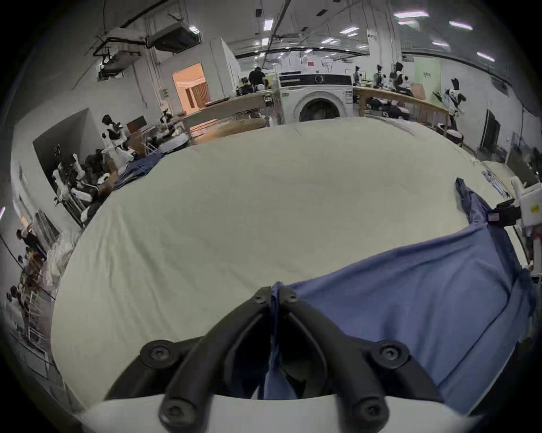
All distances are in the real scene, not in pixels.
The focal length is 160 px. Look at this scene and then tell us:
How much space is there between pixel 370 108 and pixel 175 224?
225.43 inches

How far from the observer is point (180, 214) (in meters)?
0.310

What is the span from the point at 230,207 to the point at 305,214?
5.51 inches

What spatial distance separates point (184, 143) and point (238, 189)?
3.670 metres

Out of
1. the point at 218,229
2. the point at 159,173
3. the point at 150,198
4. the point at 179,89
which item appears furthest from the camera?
the point at 179,89

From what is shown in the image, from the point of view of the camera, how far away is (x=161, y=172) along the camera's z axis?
21.11 inches

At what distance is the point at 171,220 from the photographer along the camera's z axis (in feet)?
0.985

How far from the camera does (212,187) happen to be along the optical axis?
0.360 metres

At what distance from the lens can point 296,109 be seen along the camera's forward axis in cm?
102.1

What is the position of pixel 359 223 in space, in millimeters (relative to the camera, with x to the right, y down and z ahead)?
(135, 9, 223)

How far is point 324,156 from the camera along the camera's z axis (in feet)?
1.287

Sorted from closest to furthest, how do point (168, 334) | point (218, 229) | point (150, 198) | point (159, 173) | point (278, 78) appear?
point (168, 334) < point (218, 229) < point (150, 198) < point (159, 173) < point (278, 78)

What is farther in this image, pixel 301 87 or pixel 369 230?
pixel 301 87

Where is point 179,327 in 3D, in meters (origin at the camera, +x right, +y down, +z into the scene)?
(-0.116, 0.139, 0.150)

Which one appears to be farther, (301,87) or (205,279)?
(301,87)

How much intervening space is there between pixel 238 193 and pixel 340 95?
1230mm

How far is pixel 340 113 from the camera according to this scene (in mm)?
1050

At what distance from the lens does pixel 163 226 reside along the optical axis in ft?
0.951

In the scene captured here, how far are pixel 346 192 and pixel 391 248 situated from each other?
0.133m

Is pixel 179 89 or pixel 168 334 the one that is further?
pixel 179 89

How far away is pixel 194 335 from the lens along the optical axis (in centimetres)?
14.3

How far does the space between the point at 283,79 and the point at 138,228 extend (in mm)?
1200

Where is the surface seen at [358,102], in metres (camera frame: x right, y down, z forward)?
(0.744, -0.983, 1.013)
